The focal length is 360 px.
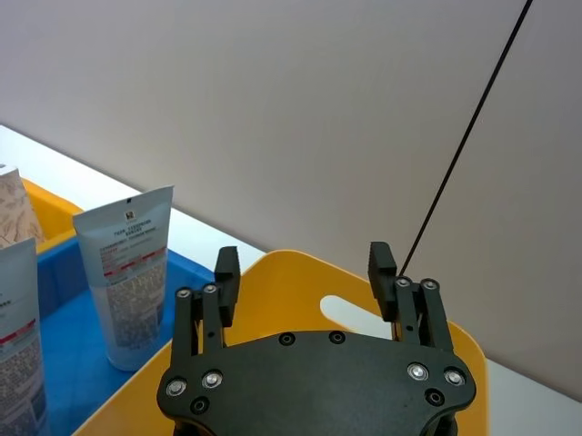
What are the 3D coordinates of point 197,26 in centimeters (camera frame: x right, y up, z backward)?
(-10.7, 21.4, -40.0)

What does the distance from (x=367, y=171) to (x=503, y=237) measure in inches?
5.97

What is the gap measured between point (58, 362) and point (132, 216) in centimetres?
17.8

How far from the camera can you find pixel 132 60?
1.513ft

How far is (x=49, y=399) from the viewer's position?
0.929 feet

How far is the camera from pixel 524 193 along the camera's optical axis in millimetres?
330

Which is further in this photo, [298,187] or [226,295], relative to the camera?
[298,187]

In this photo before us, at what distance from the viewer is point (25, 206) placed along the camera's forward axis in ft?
1.221

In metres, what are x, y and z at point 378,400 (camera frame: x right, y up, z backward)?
(0.024, -0.050, -0.097)

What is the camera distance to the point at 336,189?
41.8cm

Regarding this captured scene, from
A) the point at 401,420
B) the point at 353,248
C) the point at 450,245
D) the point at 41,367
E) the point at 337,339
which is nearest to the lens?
the point at 401,420

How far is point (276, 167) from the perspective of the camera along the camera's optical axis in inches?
17.30

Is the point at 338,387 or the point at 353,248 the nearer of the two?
the point at 338,387

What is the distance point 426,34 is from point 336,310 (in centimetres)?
32.0

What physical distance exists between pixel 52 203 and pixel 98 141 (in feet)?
0.717

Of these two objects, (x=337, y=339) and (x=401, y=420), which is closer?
(x=401, y=420)

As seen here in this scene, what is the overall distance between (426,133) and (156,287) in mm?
281

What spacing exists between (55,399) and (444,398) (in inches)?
12.30

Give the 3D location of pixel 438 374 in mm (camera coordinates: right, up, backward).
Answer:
(44, -48, -106)

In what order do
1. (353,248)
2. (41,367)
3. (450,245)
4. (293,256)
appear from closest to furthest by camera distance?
(41,367) < (293,256) < (450,245) < (353,248)

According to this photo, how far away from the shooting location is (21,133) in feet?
2.076

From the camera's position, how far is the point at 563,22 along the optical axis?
269 millimetres

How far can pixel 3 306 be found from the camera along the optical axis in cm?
18.8
